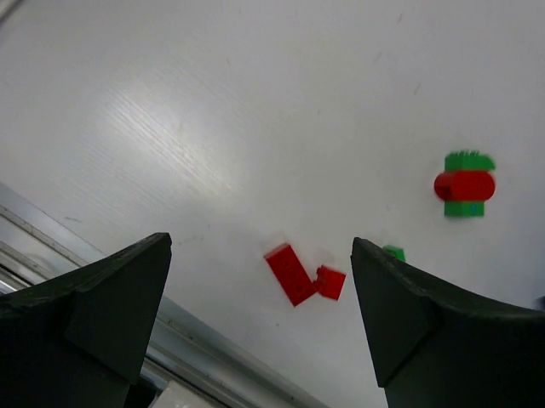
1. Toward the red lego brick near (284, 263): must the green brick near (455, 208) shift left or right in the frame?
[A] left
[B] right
A
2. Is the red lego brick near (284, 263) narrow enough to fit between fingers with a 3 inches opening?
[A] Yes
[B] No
A
